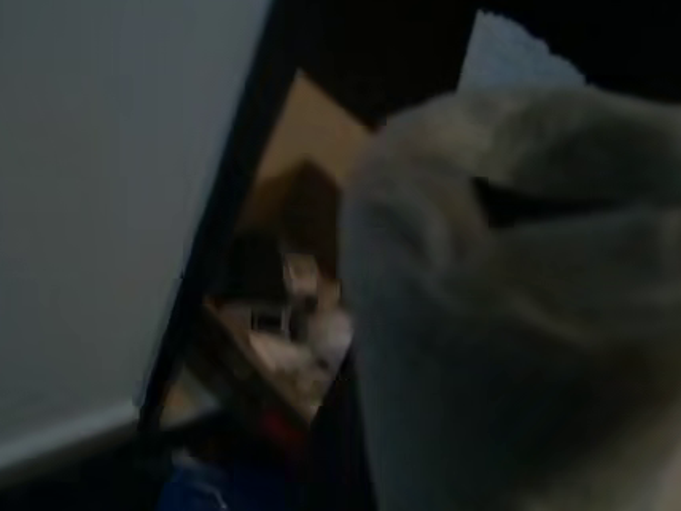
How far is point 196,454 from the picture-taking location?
2.525 feet

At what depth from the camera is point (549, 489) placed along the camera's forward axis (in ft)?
0.291

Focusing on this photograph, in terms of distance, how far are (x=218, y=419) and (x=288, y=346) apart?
0.414 feet

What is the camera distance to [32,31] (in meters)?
0.275

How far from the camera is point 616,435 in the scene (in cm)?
8.2

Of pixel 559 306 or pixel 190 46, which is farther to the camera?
pixel 190 46

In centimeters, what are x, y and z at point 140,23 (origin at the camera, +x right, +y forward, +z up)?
(-9.0, 29.6, 10.5)

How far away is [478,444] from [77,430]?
0.662 m

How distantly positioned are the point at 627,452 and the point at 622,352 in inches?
0.67

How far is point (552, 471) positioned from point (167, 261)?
42.0 cm

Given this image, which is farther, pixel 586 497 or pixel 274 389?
pixel 274 389

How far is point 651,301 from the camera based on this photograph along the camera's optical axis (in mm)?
76

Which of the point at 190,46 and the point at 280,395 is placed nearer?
the point at 190,46

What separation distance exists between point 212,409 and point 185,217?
1.429 ft

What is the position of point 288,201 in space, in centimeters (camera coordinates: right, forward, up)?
(-7.2, 92.2, 7.8)

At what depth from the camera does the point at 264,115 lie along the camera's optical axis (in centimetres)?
36.8

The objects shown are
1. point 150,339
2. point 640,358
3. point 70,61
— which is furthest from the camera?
point 150,339

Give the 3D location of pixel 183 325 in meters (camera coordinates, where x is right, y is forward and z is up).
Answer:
(-0.134, 0.567, -0.060)

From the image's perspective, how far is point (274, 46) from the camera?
13.13 inches

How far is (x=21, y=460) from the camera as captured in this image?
2.126 ft

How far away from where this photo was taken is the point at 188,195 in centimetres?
42.1

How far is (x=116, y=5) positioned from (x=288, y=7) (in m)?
0.080

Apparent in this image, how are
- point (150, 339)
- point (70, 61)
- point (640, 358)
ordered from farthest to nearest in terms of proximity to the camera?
point (150, 339) → point (70, 61) → point (640, 358)
